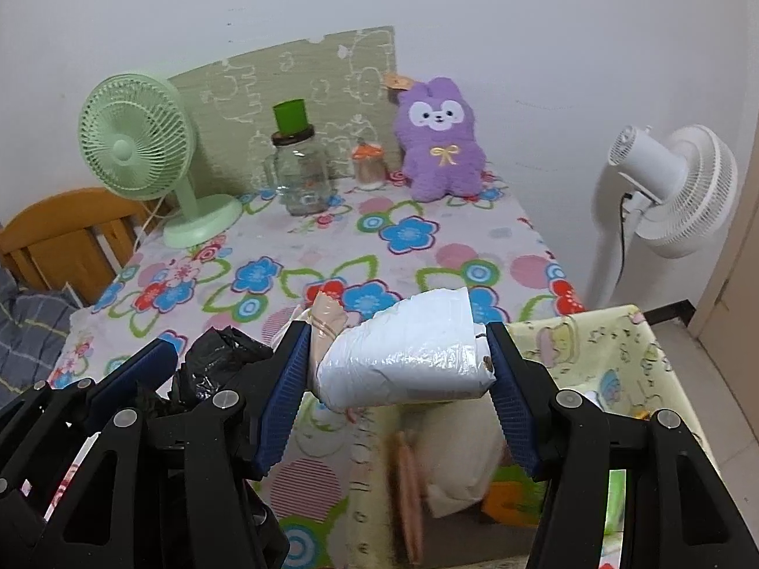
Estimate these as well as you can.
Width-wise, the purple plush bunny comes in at 120 mm.
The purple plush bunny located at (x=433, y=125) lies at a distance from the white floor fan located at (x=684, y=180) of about 496 mm.
